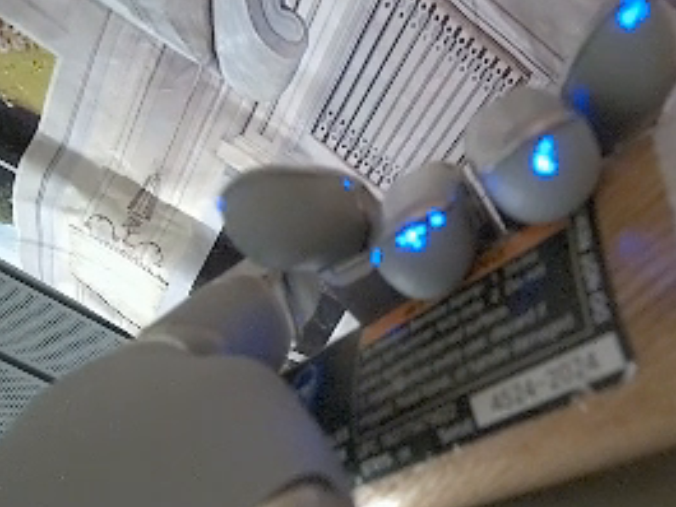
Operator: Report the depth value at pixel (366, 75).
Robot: Maybe 55.1 cm.
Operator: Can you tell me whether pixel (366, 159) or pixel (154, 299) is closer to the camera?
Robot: pixel (366, 159)
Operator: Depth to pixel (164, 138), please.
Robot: Depth: 65.3 cm.
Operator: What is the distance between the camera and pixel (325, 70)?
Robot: I'd say 56.6 cm.
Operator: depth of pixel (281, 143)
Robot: Close to 62.5 cm.
